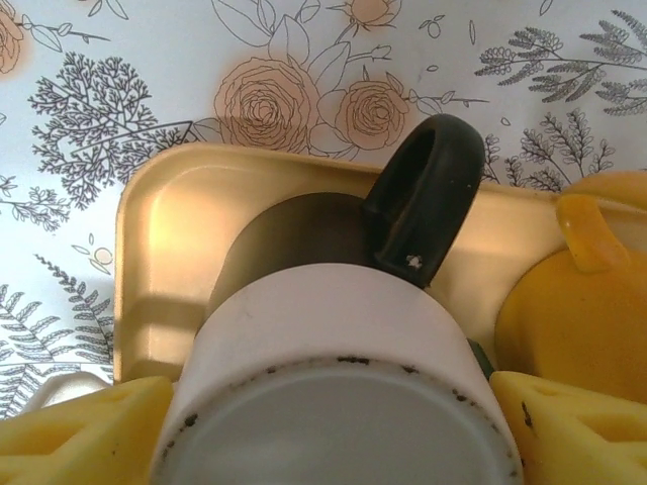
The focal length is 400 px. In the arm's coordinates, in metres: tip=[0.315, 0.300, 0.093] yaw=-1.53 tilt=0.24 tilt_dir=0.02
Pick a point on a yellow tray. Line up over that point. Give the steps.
Yellow tray: at (136, 263)
Spot straight below the gripper: (331, 392)
Offset right in the image ≈ -0.075 m
Offset up in the image ≈ 0.016 m
Image right, in the arm's axes = (cos(yaw), sin(yaw)) = (cos(-1.53), sin(-1.53)) = (0.041, -0.999)
Image up, in the arm's axes = (-sin(yaw), cos(yaw)) = (0.999, 0.041)
Move = offset right × image right + offset up × image up = -0.075 × (0.041, -0.999) + 0.016 × (0.999, 0.041) = (0.013, 0.076) m
Goal = tip + move = (0.315, 0.300) + (0.013, 0.076) = (0.328, 0.376) m
Length of the move = √(0.013² + 0.076²) = 0.077 m
Lined up to begin with (within 0.02 m)? 0.077 ≥ 0.02, so no
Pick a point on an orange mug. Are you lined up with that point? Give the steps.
Orange mug: at (566, 293)
Spot straight below the gripper: (331, 392)
Offset right in the image ≈ 0.086 m
Offset up in the image ≈ 0.005 m
Image right, in the arm's axes = (cos(yaw), sin(yaw)) = (cos(-1.53), sin(-1.53)) = (0.041, -0.999)
Image up, in the arm's axes = (-sin(yaw), cos(yaw)) = (0.999, 0.041)
Move = offset right × image right + offset up × image up = 0.086 × (0.041, -0.999) + 0.005 × (0.999, 0.041) = (0.009, -0.086) m
Goal = tip + move = (0.315, 0.300) + (0.009, -0.086) = (0.324, 0.214) m
Length of the move = √(0.009² + (-0.086)²) = 0.086 m
Lined up (within 0.02 m)? 0.086 ≥ 0.02, so no
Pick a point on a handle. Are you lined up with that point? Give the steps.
Handle: at (425, 202)
Spot straight below the gripper: (331, 392)
Offset right in the image ≈ 0.024 m
Offset up in the image ≈ 0.043 m
Image right, in the arm's axes = (cos(yaw), sin(yaw)) = (cos(-1.53), sin(-1.53)) = (0.041, -0.999)
Image up, in the arm's axes = (-sin(yaw), cos(yaw)) = (0.999, 0.041)
Move = offset right × image right + offset up × image up = 0.024 × (0.041, -0.999) + 0.043 × (0.999, 0.041) = (0.044, -0.022) m
Goal = tip + move = (0.315, 0.300) + (0.044, -0.022) = (0.359, 0.278) m
Length of the move = √(0.044² + (-0.022)²) = 0.049 m
Lined up (within 0.02 m)? 0.049 ≥ 0.02, so no
